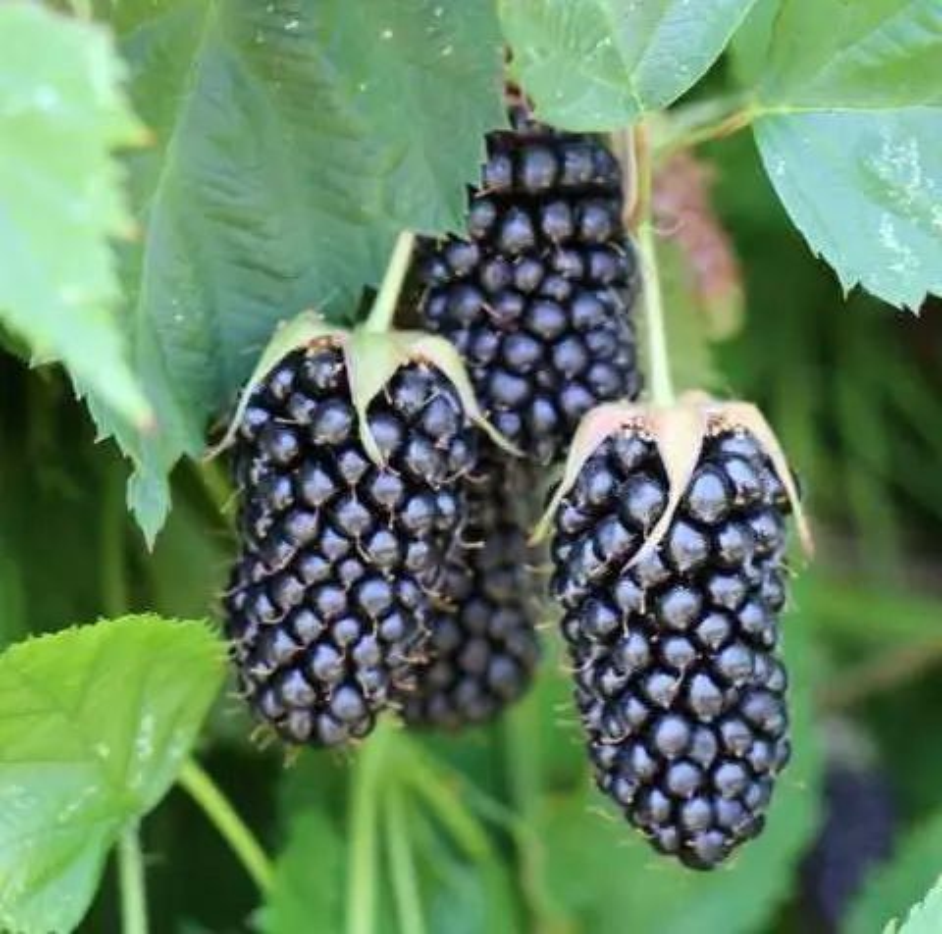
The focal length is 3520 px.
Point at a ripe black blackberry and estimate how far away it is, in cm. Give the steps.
Pixel: (680, 636)
Opposite edges: (648, 436), (699, 868)
Size in pixels = sqrt((699 - 648)**2 + (868 - 436)**2) = 435 px
True size ~ 3.9 cm
Depth = focal length * true size / size in pixels = 3520 * 3.9 / 435 = 31.6 cm
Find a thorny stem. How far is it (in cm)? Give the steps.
Pixel: (652, 279)
Opposite edges: (640, 126), (662, 405)
Size in pixels = sqrt((662 - 640)**2 + (405 - 126)**2) = 280 px
True size ~ 2.6 cm
Depth = focal length * true size / size in pixels = 3520 * 2.6 / 280 = 32.7 cm
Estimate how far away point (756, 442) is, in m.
0.315
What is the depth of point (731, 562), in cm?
31.0
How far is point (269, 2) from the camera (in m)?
0.324
